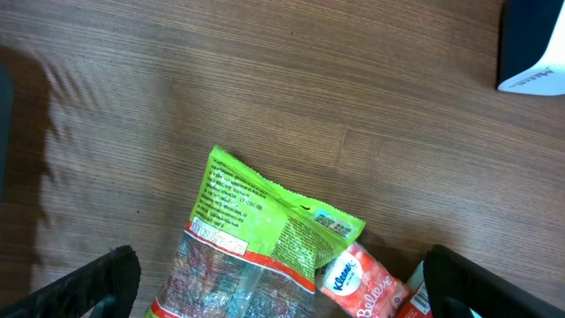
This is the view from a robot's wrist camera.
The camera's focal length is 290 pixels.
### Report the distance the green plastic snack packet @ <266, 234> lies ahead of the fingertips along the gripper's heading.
10.3 centimetres along the approach axis.

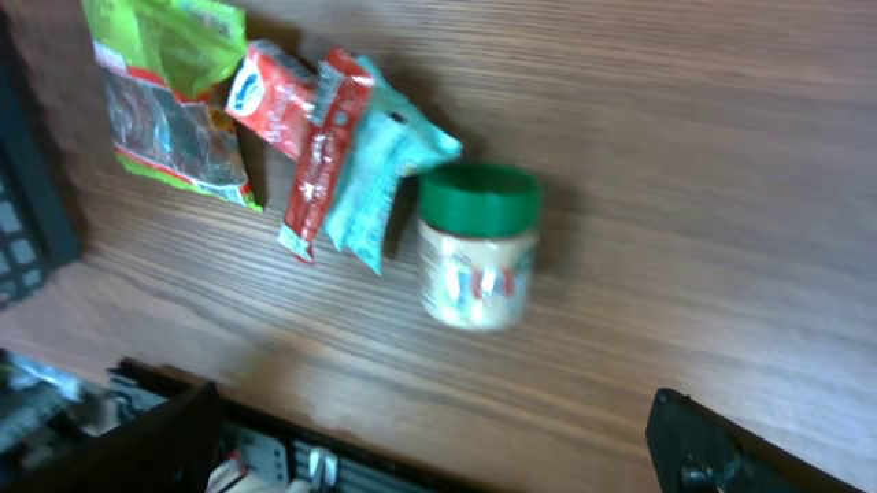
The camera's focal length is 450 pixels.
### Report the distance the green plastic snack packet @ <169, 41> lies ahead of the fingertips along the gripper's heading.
22.2 centimetres along the approach axis.

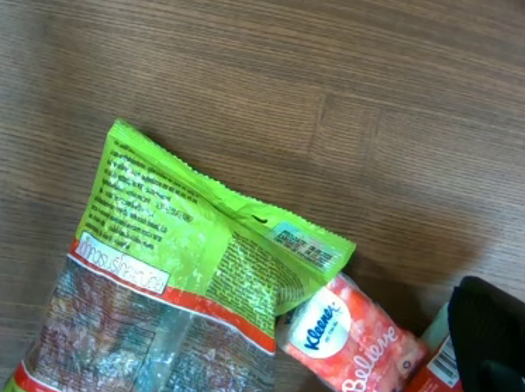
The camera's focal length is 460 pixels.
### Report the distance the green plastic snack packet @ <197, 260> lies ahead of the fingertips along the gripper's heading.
10.3 centimetres along the approach axis.

